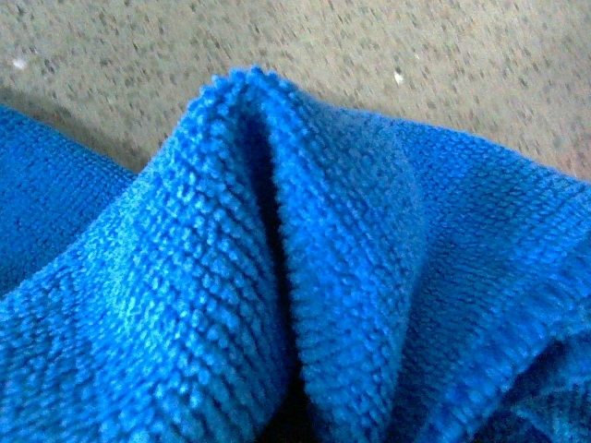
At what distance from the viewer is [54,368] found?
6.1cm

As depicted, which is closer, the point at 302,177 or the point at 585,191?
the point at 302,177

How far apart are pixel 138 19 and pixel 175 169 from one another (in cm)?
10.3

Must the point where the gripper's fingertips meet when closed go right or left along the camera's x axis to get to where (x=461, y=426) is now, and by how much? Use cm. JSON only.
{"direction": "right", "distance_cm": 2.1}

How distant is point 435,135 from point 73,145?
0.374ft

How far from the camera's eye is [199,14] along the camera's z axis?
13.6cm

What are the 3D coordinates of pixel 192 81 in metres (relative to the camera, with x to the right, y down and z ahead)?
(-0.036, -0.051, 0.129)

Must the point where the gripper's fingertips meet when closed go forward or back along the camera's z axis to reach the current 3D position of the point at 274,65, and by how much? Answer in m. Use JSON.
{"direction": "forward", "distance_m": 0.034}

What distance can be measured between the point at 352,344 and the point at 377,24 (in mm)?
131

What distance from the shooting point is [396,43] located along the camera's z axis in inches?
5.58

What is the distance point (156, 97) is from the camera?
12.6 cm

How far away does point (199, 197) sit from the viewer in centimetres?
6.1

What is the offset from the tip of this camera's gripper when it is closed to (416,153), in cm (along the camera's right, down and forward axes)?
(2.8, -4.4, 1.0)

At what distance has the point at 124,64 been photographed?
128 mm

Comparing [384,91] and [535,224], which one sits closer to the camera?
[535,224]

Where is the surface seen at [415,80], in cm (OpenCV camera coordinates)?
(4.5, -5.5, 13.8)

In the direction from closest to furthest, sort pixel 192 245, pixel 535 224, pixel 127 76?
pixel 192 245 < pixel 535 224 < pixel 127 76

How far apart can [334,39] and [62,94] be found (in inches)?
3.89

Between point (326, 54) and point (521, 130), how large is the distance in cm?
7.9

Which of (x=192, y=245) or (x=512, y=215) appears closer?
(x=192, y=245)

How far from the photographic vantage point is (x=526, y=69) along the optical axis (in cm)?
14.5

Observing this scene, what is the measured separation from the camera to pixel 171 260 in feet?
0.200

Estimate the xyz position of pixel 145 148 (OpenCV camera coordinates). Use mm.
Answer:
(-49, -26, 121)

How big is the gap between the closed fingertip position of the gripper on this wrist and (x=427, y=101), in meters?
0.088

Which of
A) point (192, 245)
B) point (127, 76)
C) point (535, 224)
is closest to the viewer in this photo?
point (192, 245)

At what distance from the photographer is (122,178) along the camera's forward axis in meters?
0.114

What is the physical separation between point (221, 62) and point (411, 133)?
0.072m
